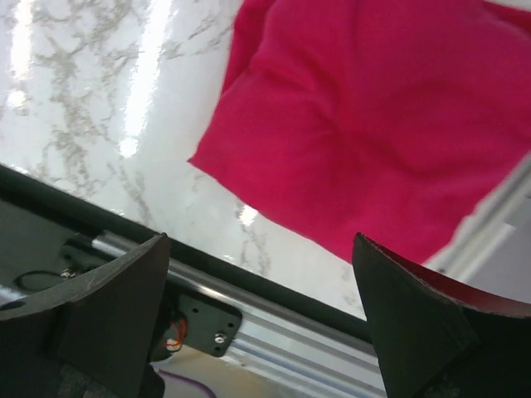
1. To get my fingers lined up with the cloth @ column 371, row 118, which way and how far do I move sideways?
right 8.0 centimetres
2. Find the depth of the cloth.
23.3 centimetres
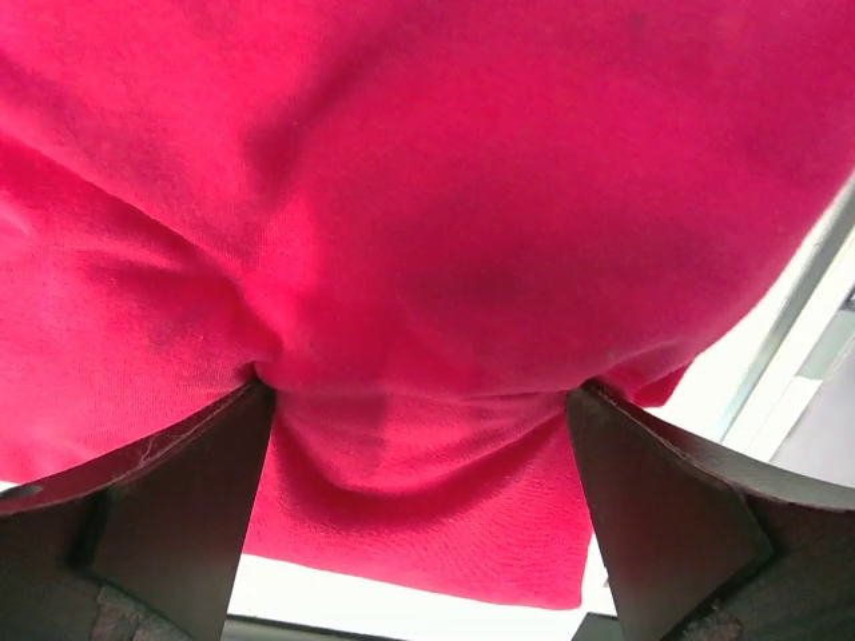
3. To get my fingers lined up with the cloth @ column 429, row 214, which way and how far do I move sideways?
right 0.3 centimetres
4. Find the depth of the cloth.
12.3 centimetres
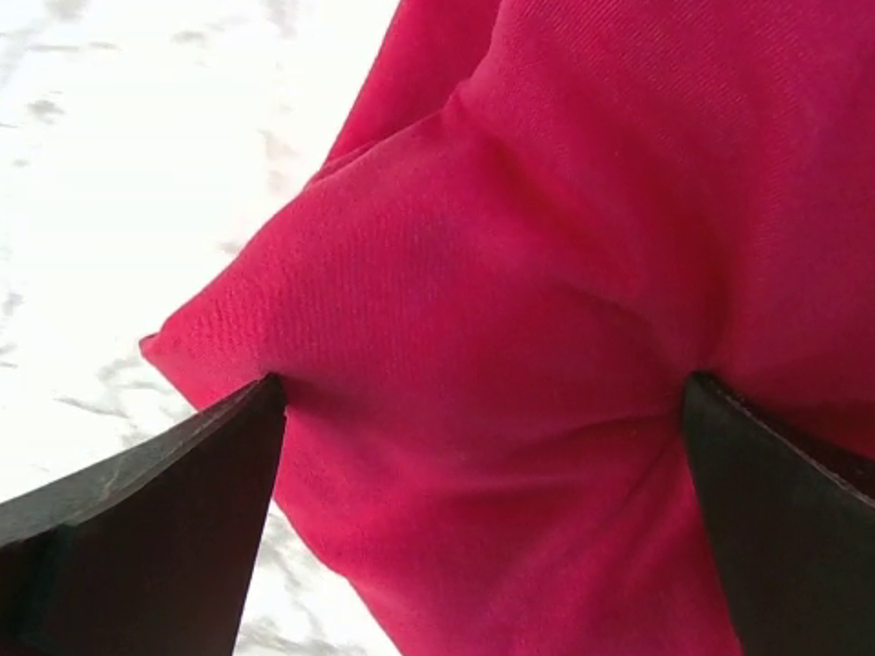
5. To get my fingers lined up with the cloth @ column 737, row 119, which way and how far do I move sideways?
right 4.0 centimetres
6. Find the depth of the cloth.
11.0 centimetres
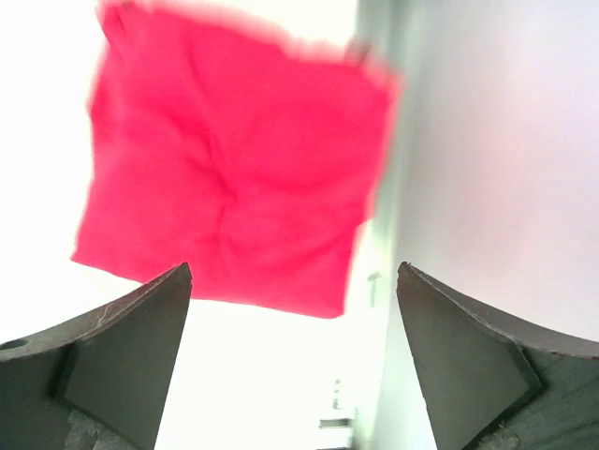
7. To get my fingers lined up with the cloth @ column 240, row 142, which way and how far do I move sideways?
left 3.7 centimetres
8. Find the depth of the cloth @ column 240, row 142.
25.2 centimetres
